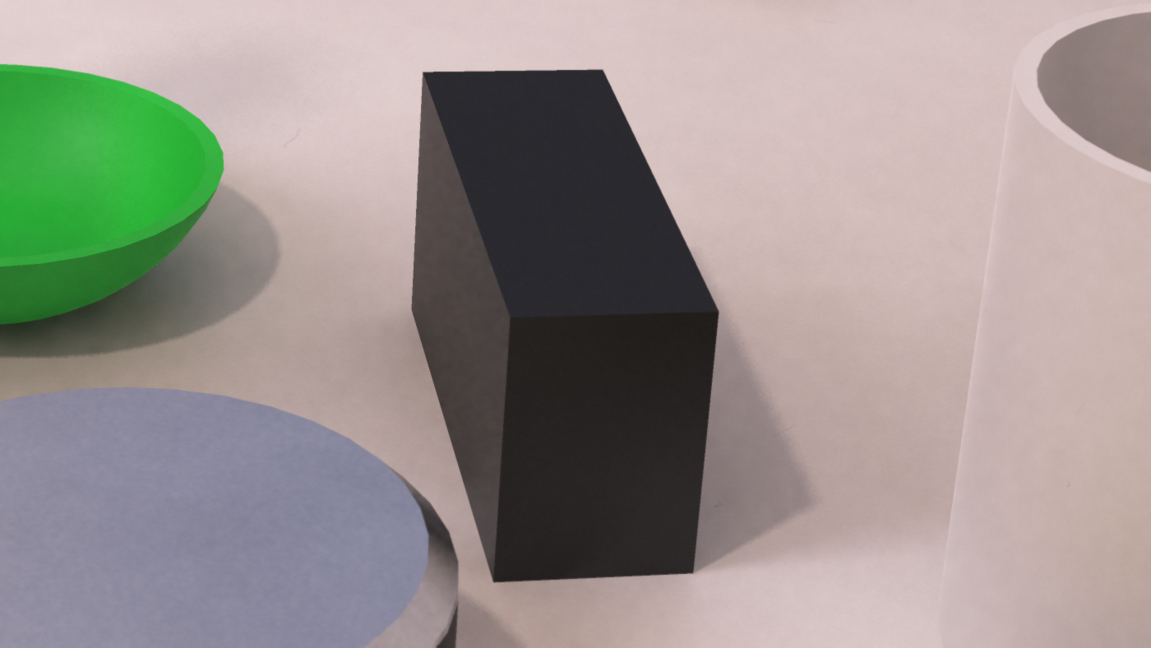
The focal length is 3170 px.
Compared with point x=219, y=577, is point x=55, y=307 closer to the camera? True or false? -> false
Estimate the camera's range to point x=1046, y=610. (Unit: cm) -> around 42.5 cm
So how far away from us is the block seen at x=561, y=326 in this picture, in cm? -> around 44.1 cm
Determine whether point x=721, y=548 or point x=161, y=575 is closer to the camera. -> point x=161, y=575
